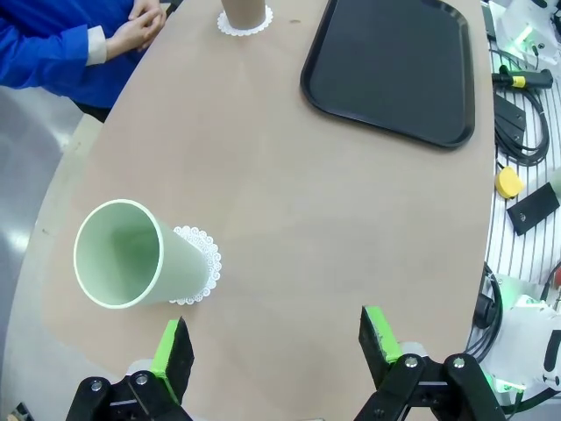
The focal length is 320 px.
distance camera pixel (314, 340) Maybe 13.7 inches.
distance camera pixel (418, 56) Maybe 17.2 inches.
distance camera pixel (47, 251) Maybe 54.2 inches.
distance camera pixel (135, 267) Maybe 12.4 inches.
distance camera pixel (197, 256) Maybe 13.6 inches.
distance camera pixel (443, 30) Maybe 17.9 inches.
